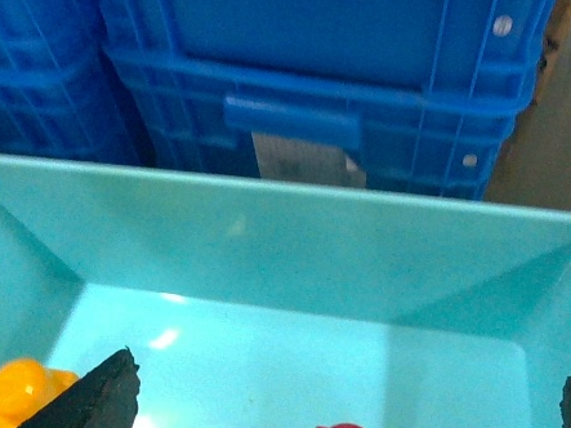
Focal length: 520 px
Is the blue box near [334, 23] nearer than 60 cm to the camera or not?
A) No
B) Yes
B)

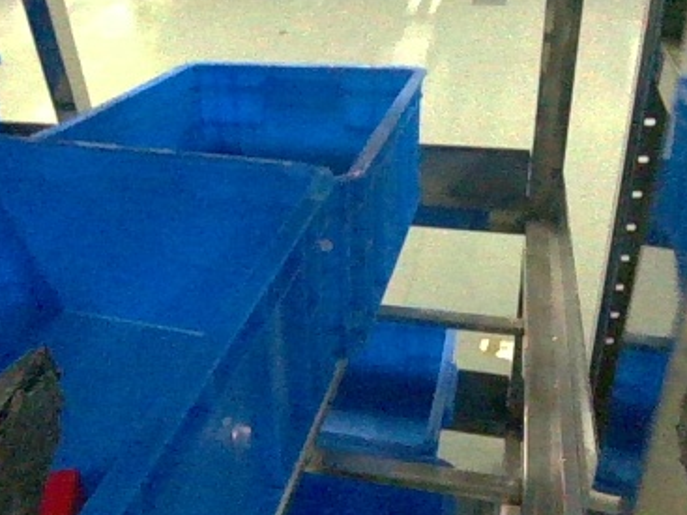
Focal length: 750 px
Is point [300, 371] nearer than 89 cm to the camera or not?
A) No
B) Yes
B)

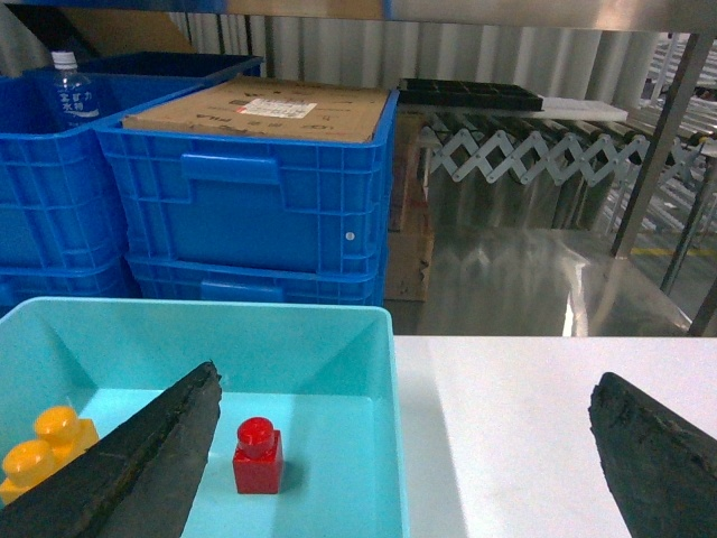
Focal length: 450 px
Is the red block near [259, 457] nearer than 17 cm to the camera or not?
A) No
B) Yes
A)

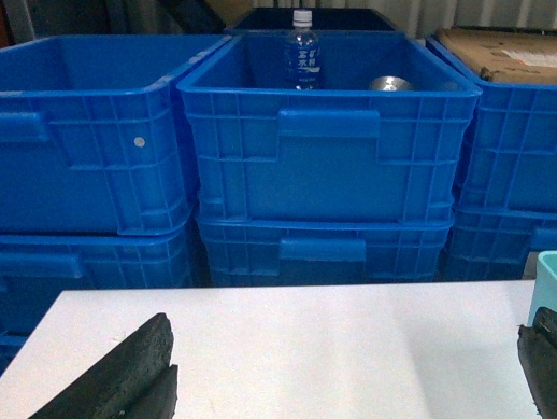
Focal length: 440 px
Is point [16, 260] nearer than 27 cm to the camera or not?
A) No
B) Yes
A)

